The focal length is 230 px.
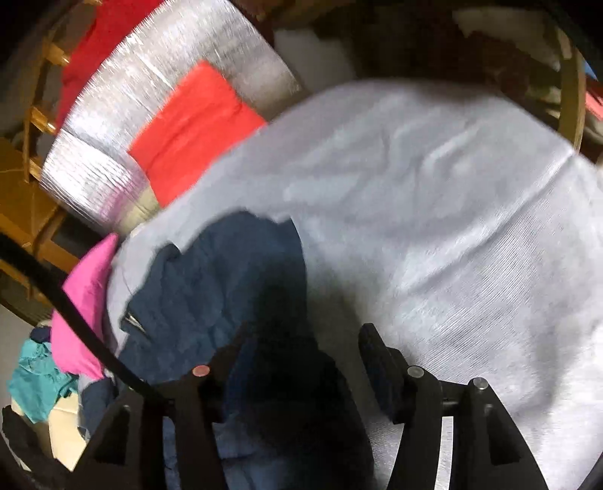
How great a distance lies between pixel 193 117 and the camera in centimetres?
51.1

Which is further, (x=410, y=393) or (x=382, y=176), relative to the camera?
(x=382, y=176)

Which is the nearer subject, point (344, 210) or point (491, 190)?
point (491, 190)

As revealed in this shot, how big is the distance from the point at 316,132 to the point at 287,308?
28.8 centimetres

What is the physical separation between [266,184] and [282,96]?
56.7cm

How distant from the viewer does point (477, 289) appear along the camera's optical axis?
4.81 inches

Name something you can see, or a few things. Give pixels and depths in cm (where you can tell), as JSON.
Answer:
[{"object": "sheet", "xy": [432, 225], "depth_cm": 15.9}, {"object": "silver mat", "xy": [131, 95]}, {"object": "teal cloth", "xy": [32, 377]}, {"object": "jacket", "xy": [225, 270], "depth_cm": 21.4}]

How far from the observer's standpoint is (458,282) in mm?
132

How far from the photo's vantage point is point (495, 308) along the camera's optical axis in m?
0.11

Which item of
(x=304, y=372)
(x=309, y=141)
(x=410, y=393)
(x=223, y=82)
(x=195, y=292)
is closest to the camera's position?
(x=410, y=393)

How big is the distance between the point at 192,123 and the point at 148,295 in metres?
0.51

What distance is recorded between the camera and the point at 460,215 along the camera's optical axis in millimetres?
149

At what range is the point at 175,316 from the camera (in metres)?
0.24

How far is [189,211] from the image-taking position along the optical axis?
0.45 metres

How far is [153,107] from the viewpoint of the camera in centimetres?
51.6

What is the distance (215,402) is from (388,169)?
9.21 inches

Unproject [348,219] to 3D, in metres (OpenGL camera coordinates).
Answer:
(0.040, 0.042, -0.206)

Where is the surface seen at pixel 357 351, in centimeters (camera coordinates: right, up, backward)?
(3.6, -5.8, -14.8)
